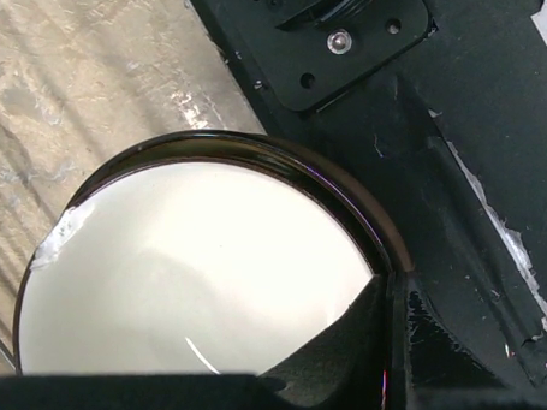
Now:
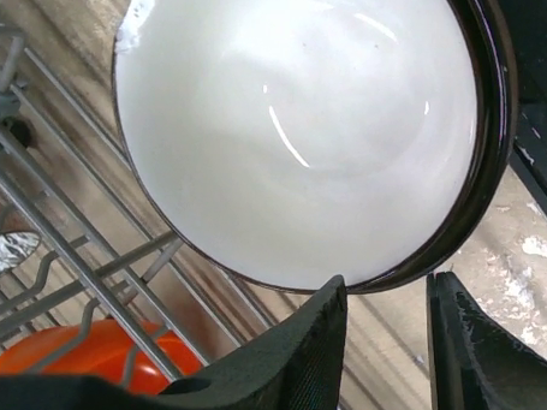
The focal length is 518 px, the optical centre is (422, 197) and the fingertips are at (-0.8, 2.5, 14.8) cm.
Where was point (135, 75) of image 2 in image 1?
[46, 280]
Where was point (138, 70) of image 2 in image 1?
[50, 277]
